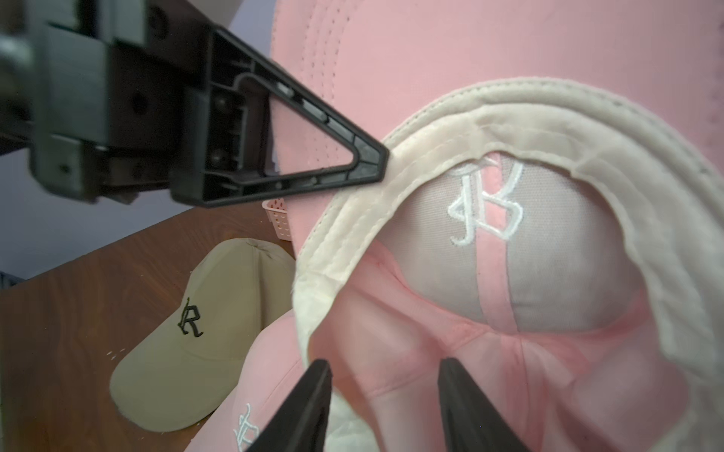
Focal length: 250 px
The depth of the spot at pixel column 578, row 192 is 0.093 metres.
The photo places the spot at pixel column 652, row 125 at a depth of 0.068 metres.
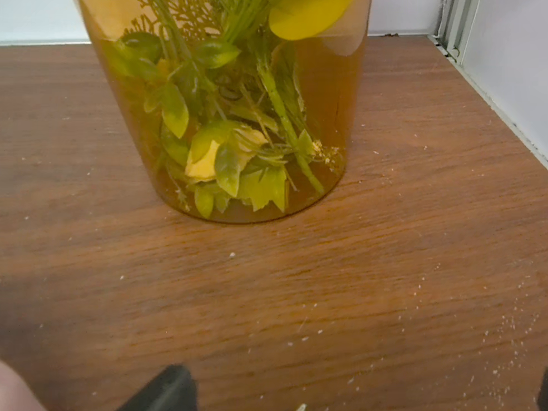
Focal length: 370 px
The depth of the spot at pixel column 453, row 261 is 0.221 metres.
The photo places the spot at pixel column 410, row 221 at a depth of 0.245 metres.
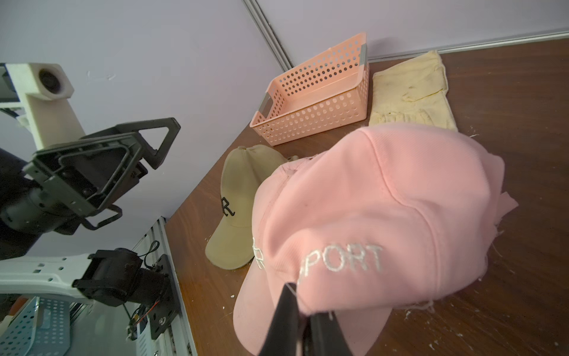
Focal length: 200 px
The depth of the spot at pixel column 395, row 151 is 0.122 metres.
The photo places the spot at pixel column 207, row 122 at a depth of 0.702 metres.
